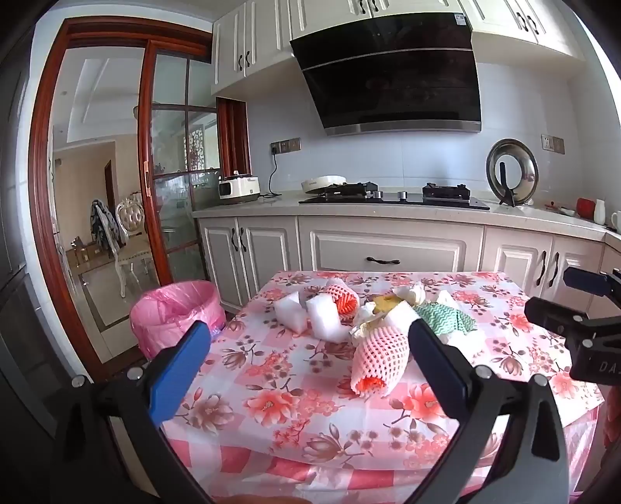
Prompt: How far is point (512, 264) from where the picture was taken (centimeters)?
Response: 60.7 cm

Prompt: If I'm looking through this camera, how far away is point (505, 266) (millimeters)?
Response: 624 mm

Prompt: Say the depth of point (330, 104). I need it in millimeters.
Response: 1124 mm

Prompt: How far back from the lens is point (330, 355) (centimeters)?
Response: 41.1 cm

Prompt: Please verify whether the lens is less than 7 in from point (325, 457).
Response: No

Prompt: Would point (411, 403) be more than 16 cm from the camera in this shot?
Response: Yes

